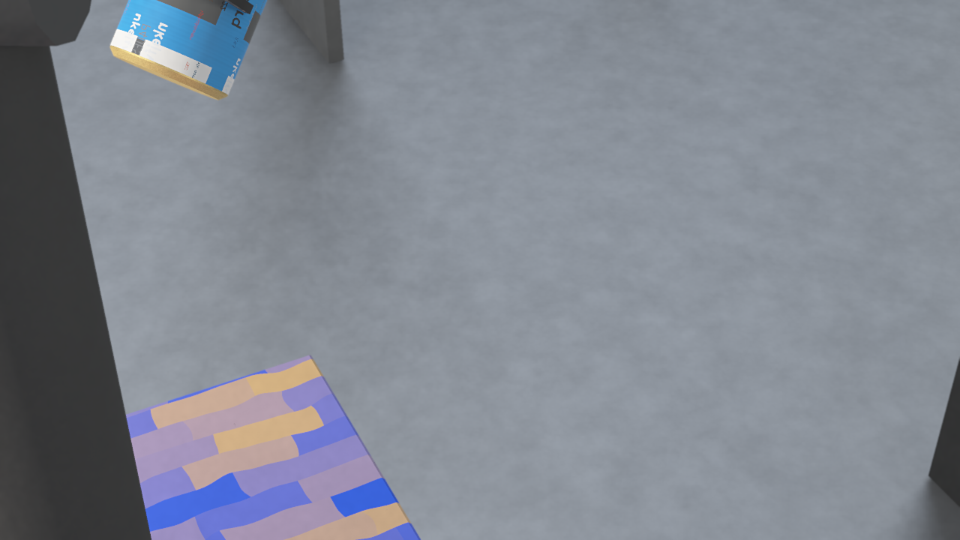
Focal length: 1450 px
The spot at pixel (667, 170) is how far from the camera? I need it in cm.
Roughly 270 cm
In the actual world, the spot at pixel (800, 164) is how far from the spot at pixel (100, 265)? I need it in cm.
Roughly 128 cm
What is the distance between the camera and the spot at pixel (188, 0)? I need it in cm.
Roughly 83 cm
